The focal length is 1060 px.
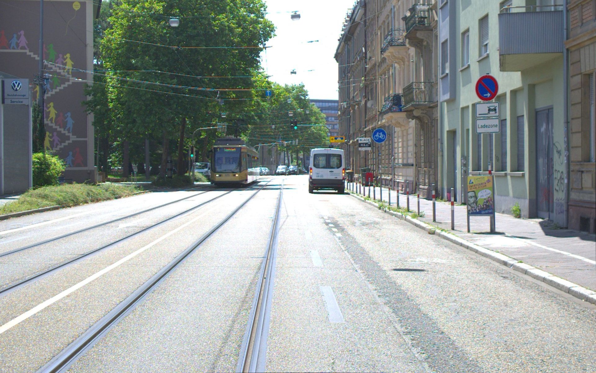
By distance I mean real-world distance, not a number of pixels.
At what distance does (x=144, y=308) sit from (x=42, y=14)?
226 feet

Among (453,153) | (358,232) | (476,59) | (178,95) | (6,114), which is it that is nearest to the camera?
(358,232)

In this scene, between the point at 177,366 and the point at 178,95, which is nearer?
the point at 177,366

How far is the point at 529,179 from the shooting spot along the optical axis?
95.2ft

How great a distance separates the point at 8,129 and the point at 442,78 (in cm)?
2074

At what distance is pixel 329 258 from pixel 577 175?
8.58 m

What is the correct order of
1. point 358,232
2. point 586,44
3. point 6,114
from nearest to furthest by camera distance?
1. point 586,44
2. point 358,232
3. point 6,114

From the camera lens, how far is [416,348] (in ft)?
29.4

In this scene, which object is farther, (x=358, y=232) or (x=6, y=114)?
(x=6, y=114)

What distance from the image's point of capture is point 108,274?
14545mm

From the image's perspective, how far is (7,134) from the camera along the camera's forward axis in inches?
1999

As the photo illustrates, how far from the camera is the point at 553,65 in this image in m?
26.2

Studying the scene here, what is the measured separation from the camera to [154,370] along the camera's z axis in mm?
7901

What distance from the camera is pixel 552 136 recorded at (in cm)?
2722

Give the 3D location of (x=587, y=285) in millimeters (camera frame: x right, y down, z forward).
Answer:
(3659, 1280, 13366)

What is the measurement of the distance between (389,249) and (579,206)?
6134 millimetres

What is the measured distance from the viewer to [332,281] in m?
14.2

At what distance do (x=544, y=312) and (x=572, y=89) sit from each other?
1397 cm

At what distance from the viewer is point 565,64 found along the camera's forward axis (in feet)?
82.0

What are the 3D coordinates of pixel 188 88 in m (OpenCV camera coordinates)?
(-7.34, -6.40, 72.64)

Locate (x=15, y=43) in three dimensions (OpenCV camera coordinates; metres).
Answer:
(-20.24, -9.92, 76.66)

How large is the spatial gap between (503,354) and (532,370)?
766 millimetres

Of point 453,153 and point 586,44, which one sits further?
point 453,153
